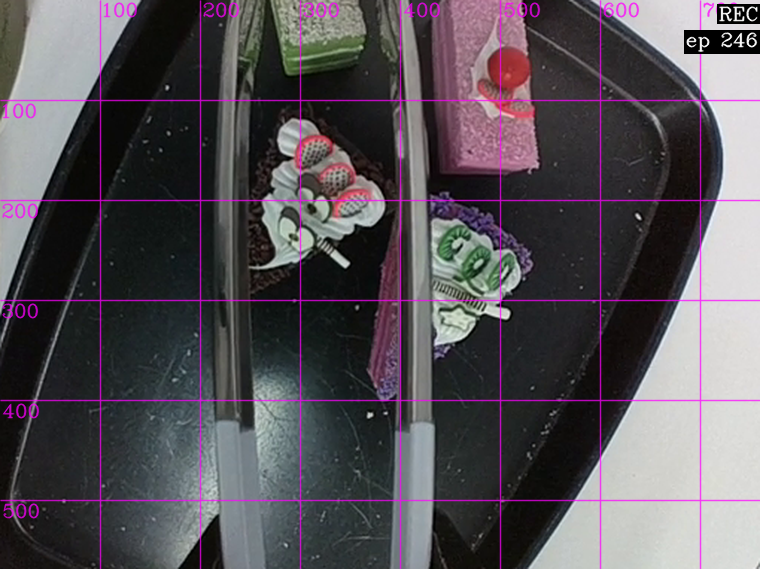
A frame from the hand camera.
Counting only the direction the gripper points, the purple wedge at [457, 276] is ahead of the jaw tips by 8.3 cm.
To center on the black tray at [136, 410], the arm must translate left.
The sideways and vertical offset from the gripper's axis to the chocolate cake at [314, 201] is 0.4 cm to the left and 4.0 cm up.
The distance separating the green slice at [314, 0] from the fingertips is 15.3 cm.
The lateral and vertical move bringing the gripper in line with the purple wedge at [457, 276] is 4.1 cm to the right and 1.7 cm up.
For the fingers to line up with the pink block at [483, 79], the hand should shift 5.1 cm to the right.
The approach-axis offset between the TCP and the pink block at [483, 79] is 10.6 cm.
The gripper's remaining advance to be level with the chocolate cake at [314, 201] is 8.8 cm.
